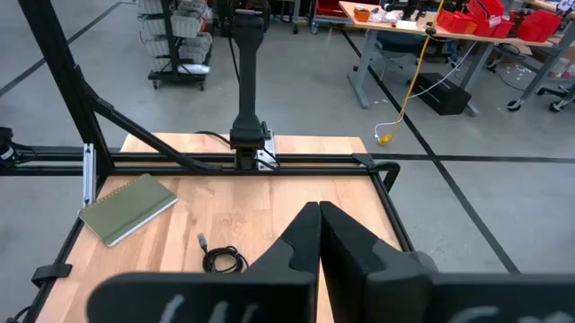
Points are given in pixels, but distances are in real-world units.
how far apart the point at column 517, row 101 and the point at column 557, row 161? Straight line: 0.9 m.
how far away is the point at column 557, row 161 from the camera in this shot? Roughly 2.5 m.
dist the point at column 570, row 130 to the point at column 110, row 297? Roughly 4.2 m.
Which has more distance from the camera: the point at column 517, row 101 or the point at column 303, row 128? That would be the point at column 517, row 101.
